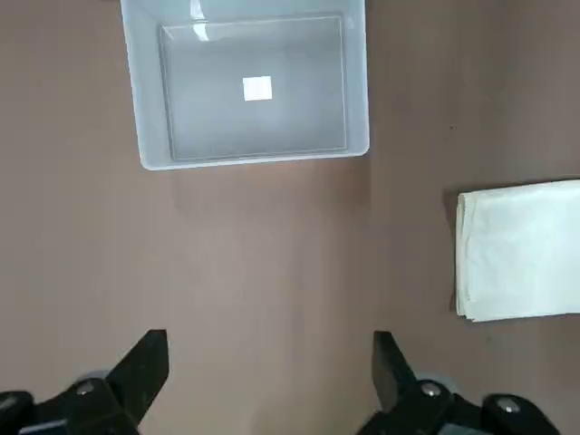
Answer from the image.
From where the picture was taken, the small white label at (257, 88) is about 57.6 centimeters away.
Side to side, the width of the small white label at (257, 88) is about 4.5 centimeters.
